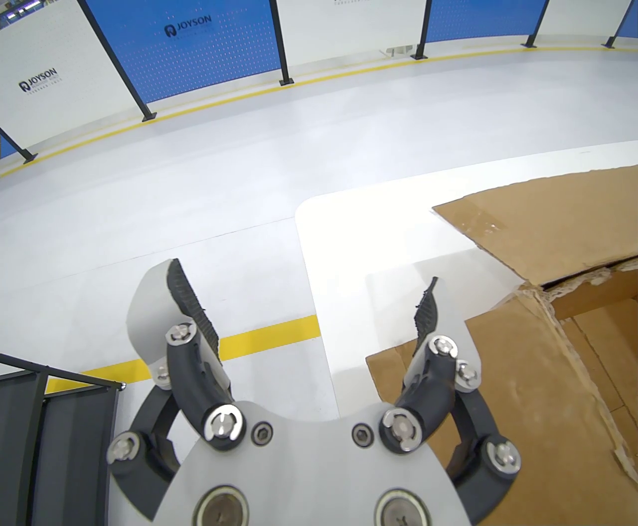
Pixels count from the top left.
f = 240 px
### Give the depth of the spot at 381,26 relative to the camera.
2.03 m.

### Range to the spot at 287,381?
0.90 m.

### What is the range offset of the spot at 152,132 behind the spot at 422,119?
0.37 m.

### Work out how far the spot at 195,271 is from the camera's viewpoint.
1.20 m.

